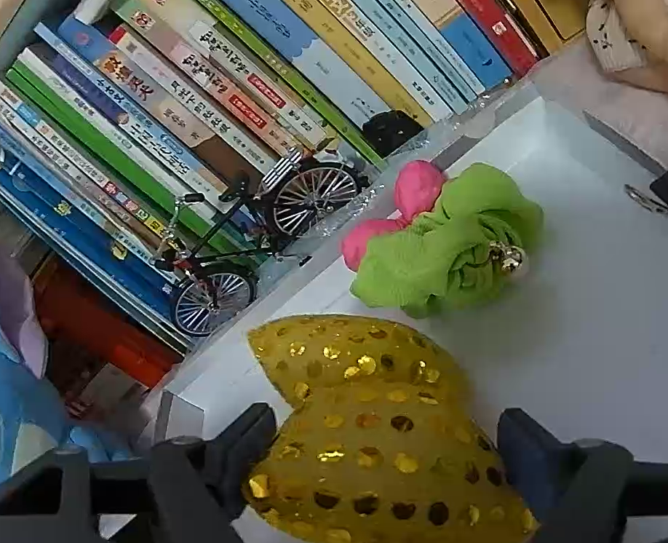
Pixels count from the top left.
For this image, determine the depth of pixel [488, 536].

126mm

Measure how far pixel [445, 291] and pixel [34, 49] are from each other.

327mm

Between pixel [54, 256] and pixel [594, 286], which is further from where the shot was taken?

pixel [54, 256]

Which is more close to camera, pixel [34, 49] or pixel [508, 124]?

pixel [508, 124]

